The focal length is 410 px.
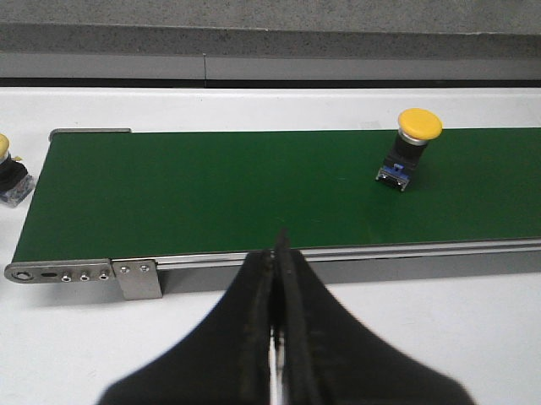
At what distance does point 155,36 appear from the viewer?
52.1cm

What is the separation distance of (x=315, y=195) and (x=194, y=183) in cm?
11.7

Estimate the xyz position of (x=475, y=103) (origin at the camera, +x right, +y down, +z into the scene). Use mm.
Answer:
(309, -122, 634)

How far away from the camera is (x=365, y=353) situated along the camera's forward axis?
0.214 feet

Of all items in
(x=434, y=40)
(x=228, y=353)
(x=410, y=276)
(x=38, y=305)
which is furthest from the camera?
(x=434, y=40)

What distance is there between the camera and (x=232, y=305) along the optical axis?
83 mm

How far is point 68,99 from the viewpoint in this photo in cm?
54.8

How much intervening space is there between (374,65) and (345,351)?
1.940ft

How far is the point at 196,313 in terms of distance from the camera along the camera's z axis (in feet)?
1.259

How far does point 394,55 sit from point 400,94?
66 mm

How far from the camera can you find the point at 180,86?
0.595 metres

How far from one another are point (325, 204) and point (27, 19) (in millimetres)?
413

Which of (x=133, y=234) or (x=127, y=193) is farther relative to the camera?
(x=127, y=193)

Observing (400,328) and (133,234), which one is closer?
(133,234)

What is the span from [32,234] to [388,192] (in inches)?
12.59

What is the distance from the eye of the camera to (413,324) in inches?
15.60

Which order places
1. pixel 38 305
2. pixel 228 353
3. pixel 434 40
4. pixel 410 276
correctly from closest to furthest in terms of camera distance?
1. pixel 228 353
2. pixel 38 305
3. pixel 410 276
4. pixel 434 40

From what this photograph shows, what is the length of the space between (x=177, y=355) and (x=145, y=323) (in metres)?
0.338

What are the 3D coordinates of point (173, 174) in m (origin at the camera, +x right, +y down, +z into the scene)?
(-0.094, -0.009, 0.401)

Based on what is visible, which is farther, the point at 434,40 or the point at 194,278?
the point at 434,40

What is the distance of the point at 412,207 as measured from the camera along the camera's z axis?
39.9 centimetres

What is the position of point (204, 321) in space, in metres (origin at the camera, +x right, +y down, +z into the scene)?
(-0.012, 0.025, 0.077)

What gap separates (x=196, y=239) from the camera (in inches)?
13.99
